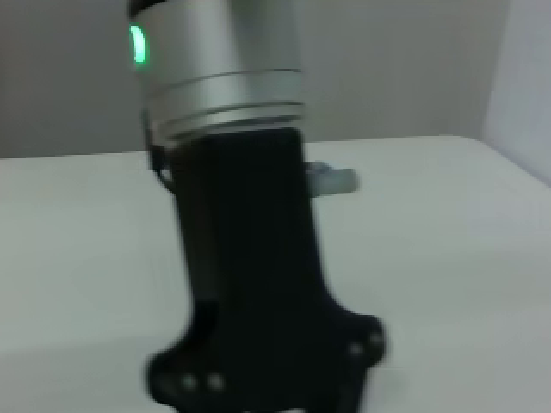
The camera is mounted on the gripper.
<question>Check whether the point at x=49, y=231 lies at a greater depth than the point at x=329, y=403.
A. No
B. Yes</question>
<answer>B. Yes</answer>
<question>Which has the larger depth value, the point at x=424, y=376 or the point at x=326, y=124?
A. the point at x=326, y=124
B. the point at x=424, y=376</question>
<answer>A. the point at x=326, y=124</answer>
<question>Need depth of the point at x=348, y=388 from the camera.
A. 526 mm
B. 340 mm</question>
<answer>B. 340 mm</answer>
<question>The point at x=9, y=119 to the point at x=348, y=388, how far?
A. 2806 mm
B. 1739 mm
C. 7312 mm
D. 4530 mm</question>
<answer>B. 1739 mm</answer>
<question>Give me the range from the camera to the point at x=9, y=119.
A. 985 mm
B. 8022 mm
C. 1981 mm
D. 3987 mm</question>
<answer>C. 1981 mm</answer>
<question>How far is the point at x=49, y=231 away from the point at x=429, y=164?
A. 309 mm
B. 155 mm</question>
<answer>A. 309 mm</answer>
<question>Give the depth of the point at x=429, y=164 relative to the camera.
A. 1705 mm
B. 805 mm</question>
<answer>B. 805 mm</answer>
